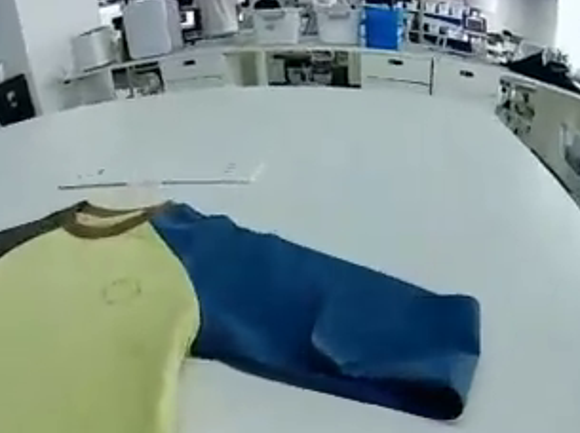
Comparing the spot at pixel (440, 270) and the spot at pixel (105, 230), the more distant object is the spot at pixel (105, 230).
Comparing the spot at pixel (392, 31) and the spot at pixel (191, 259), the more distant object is the spot at pixel (392, 31).
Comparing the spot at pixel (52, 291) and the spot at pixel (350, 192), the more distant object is the spot at pixel (350, 192).
